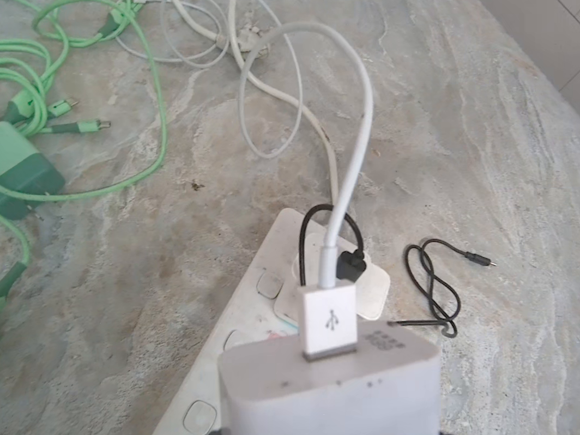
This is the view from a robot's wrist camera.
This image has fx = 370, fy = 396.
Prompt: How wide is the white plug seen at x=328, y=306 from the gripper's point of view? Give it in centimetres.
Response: 1.3 centimetres

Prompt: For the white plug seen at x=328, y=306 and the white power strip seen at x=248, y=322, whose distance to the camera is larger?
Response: the white power strip

